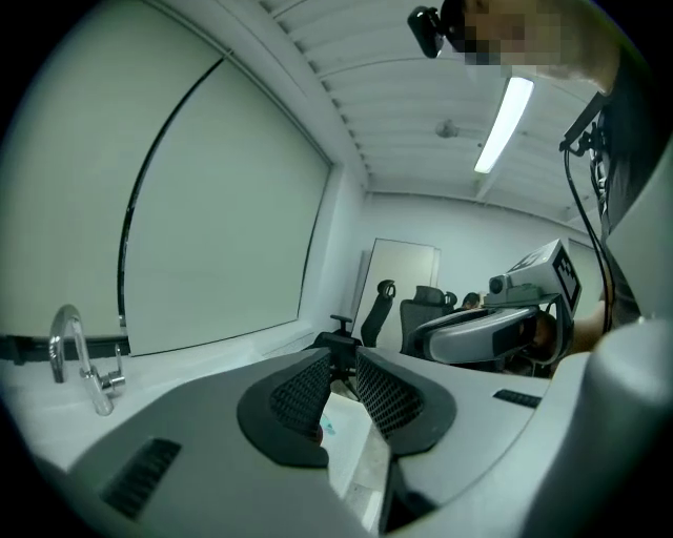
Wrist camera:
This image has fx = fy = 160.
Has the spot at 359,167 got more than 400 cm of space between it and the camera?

no

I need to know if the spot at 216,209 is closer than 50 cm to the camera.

no

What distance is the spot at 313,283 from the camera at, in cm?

About 202 cm from the camera.

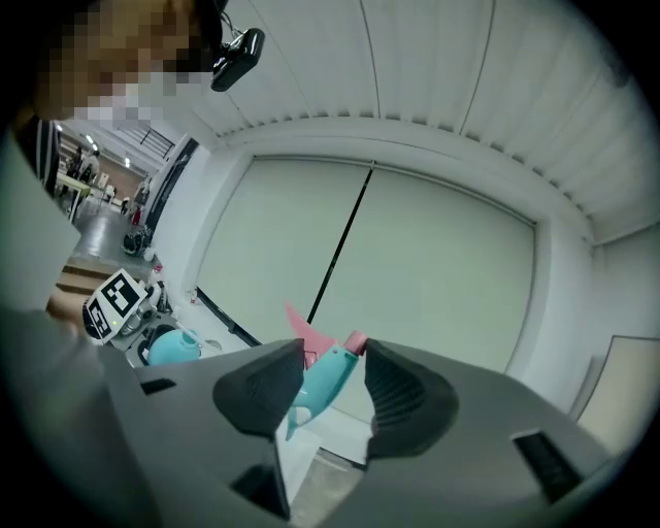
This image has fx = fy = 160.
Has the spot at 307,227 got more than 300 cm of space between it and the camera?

no

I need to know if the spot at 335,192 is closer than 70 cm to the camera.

no

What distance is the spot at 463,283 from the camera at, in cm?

About 100 cm from the camera.

